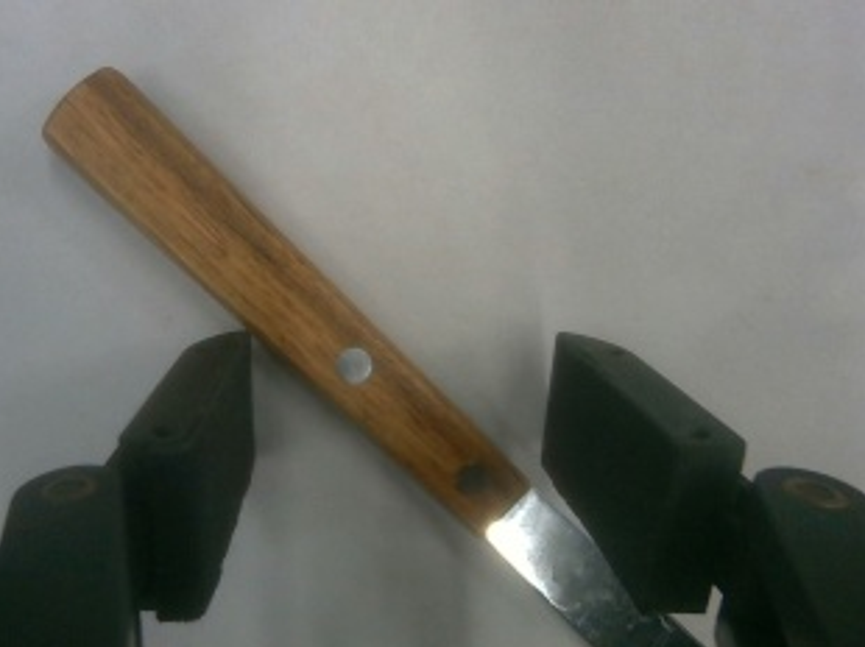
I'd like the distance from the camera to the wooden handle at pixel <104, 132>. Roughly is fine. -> Around 0.09 m
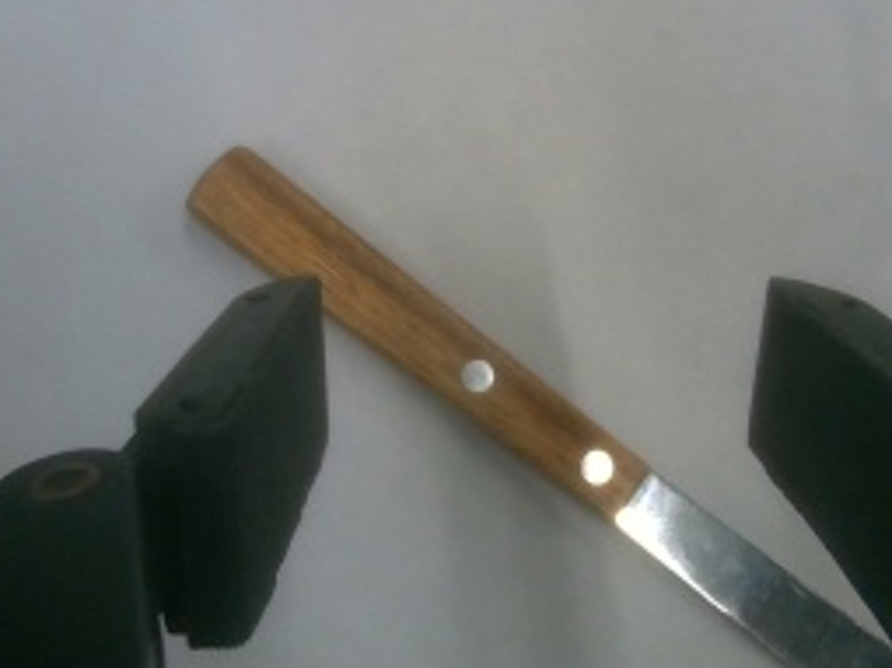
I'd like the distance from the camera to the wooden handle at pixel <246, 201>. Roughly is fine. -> Around 0.14 m
